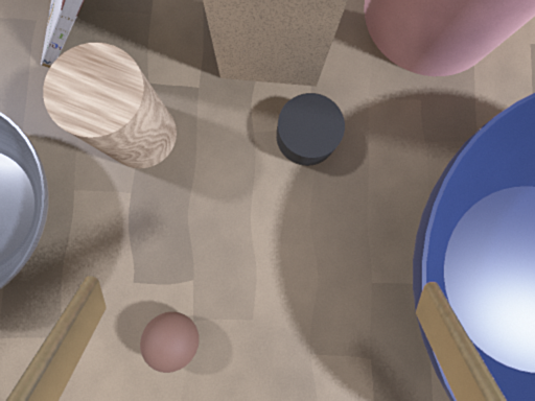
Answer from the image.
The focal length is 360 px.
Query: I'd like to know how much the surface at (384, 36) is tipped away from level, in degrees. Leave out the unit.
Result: 89
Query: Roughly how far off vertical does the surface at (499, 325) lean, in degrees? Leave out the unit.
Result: 90
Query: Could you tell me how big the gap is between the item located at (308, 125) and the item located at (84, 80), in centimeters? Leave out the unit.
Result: 6.1
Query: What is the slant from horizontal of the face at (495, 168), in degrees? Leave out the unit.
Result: 45
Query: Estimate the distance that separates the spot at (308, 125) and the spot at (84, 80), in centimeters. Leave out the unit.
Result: 11.2
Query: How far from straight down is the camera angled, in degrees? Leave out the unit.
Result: 7
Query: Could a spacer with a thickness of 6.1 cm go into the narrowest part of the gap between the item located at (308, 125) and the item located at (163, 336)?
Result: Yes.
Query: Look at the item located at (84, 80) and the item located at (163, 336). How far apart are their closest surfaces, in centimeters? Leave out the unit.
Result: 8.4
